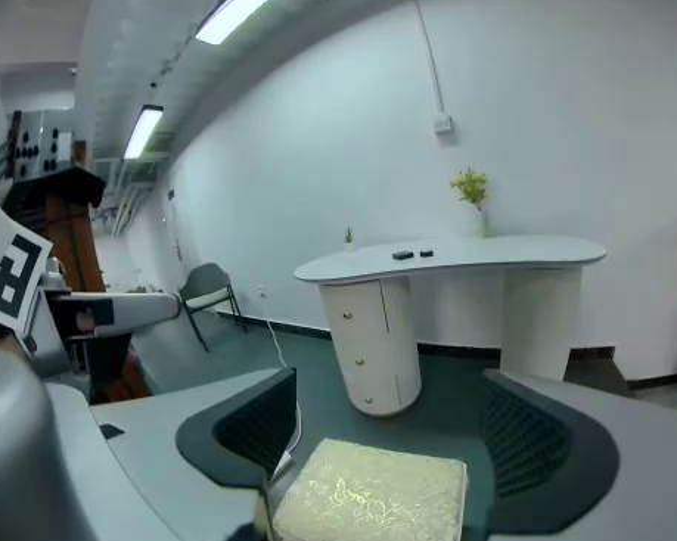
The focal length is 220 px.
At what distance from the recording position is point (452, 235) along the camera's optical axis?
0.996 meters

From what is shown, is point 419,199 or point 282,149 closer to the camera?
point 419,199

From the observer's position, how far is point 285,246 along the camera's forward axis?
1723 millimetres

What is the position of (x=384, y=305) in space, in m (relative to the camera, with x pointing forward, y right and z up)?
(0.795, 0.164, -0.131)

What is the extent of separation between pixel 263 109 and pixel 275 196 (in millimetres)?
699

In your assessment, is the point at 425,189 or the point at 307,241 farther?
the point at 307,241

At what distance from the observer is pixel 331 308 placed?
0.855m

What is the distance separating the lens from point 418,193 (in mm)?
1038

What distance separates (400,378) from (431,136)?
1.144 m

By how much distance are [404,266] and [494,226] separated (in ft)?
1.884

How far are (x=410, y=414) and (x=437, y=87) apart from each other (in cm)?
159.9

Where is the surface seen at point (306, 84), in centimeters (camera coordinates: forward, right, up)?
(123.6, -26.6, 121.1)

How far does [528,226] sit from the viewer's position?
76.4 centimetres

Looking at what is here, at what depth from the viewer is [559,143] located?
1.899 feet

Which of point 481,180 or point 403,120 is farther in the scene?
point 403,120

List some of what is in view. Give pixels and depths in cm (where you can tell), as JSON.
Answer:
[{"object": "stool", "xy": [369, 506]}, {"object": "table", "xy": [450, 258], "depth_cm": 63.9}]

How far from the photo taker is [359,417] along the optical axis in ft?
3.262

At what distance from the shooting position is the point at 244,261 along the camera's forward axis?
211.9 centimetres
